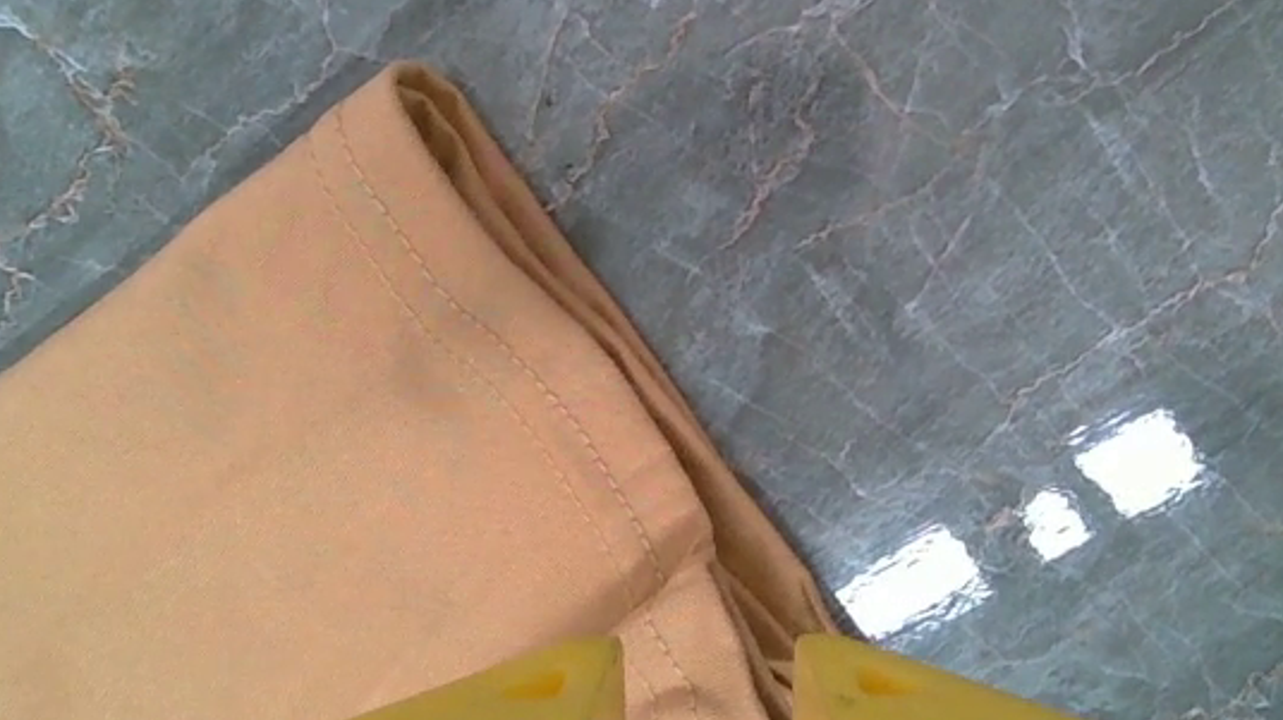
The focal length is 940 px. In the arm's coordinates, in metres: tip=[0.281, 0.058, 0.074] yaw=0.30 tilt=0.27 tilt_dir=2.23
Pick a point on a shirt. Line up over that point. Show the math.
Shirt: pixel (242, 551)
Going straight down, the gripper lands at: (744, 470)
Offset right in the image ≈ -0.084 m
Offset up in the image ≈ -0.015 m
Image right, in the arm's axes = (cos(yaw), sin(yaw)) = (cos(0.30), sin(0.30)) = (0.955, 0.296)
Image up, in the arm's axes = (-sin(yaw), cos(yaw)) = (-0.296, 0.955)
Move = offset right × image right + offset up × image up = -0.084 × (0.955, 0.296) + (-0.015) × (-0.296, 0.955) = (-0.076, -0.039) m
Goal = tip + move = (0.281, 0.058) + (-0.076, -0.039) = (0.205, 0.019) m
Distance to move = √((-0.076)² + (-0.039)²) = 0.085 m
Already lined up (within 0.02 m)? 0.085 ≥ 0.02, so no
